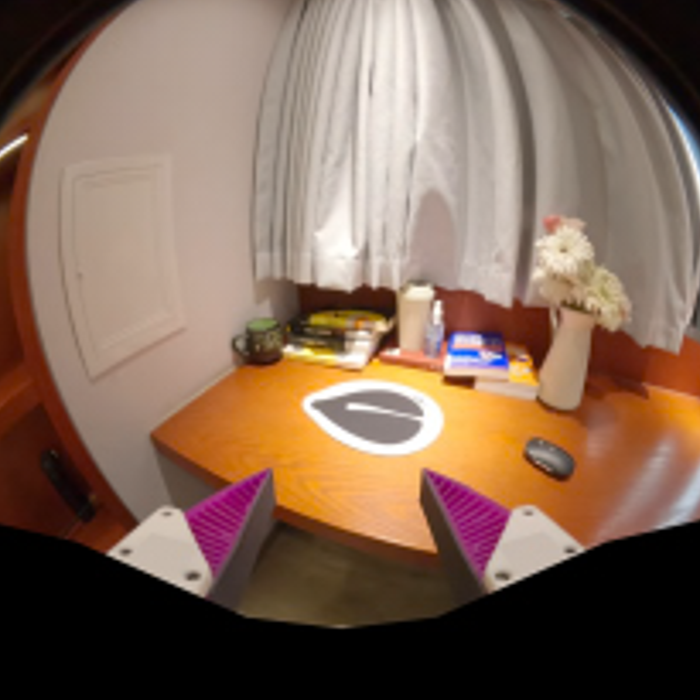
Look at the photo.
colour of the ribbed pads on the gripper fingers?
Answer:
purple / magenta
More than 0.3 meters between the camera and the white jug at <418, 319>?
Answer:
Yep.
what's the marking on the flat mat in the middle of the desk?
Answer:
It has a dark leaf-like shape with a pale streak and a white border.
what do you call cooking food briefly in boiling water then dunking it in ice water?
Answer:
blanching
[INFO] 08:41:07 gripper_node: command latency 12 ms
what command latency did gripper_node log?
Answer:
The gripper_node logged a command latency of 12 ms.
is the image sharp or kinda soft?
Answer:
It's fairly soft, with fine detail like the book text blurred.
